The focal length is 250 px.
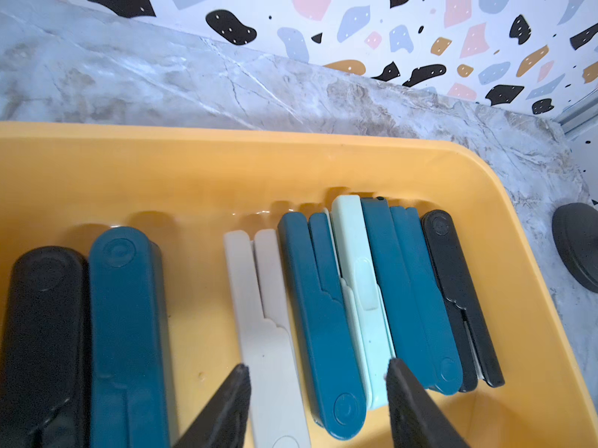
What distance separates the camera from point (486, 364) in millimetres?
178

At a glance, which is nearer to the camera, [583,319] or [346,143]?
[346,143]

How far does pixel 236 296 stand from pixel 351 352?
0.257 ft

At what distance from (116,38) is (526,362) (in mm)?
402

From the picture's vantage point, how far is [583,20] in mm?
287

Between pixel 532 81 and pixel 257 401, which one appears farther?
pixel 532 81

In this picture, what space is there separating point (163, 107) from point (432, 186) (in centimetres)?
23.4

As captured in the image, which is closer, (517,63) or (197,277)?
(197,277)

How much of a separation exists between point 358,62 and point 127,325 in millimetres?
340

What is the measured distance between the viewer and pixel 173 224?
18.0 cm

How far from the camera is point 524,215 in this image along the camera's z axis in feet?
0.96

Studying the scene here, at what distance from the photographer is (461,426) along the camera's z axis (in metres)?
0.19

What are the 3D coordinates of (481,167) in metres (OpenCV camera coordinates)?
(0.138, -0.040, 0.183)

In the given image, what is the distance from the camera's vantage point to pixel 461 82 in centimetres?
35.1

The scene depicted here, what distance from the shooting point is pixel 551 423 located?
0.508ft

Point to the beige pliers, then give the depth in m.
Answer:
(266, 329), 0.149 m

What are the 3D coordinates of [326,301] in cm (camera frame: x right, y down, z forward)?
(1.8, 4.8, 16.2)

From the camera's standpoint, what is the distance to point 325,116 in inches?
10.22

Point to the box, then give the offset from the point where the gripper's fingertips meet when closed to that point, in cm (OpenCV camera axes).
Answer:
[192,133], offset (-6.0, -9.6, 3.9)
